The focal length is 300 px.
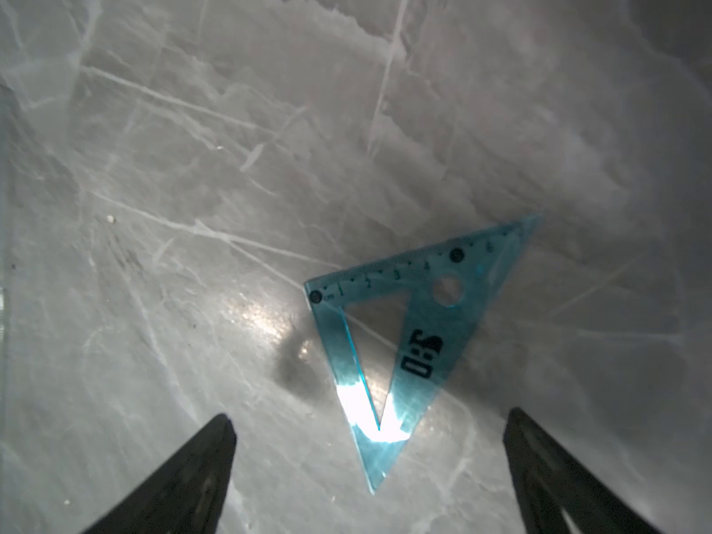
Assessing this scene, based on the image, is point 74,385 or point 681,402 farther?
point 74,385

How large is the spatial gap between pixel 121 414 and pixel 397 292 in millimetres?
127

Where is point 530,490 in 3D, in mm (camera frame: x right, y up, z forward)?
(48, -57, 83)

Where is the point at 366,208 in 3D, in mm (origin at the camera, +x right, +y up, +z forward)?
(4, 18, 96)

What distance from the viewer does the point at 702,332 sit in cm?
8.8

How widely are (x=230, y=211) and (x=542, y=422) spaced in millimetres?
126

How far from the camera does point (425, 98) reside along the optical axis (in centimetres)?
8.7

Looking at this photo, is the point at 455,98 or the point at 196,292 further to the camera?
the point at 196,292

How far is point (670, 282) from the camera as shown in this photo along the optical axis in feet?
0.283

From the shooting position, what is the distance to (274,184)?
0.099 meters

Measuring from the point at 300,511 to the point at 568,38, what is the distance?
0.177 metres

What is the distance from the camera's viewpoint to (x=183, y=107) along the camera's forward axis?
99 mm

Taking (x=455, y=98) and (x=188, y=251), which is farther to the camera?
(x=188, y=251)

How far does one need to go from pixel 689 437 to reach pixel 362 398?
10.5cm

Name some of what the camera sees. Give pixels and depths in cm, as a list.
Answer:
- teal triangular ruler (386, 332): 10.3 cm

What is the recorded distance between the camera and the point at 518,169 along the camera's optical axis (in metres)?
0.087

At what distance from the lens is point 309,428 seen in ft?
0.381

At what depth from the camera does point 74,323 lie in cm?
12.4
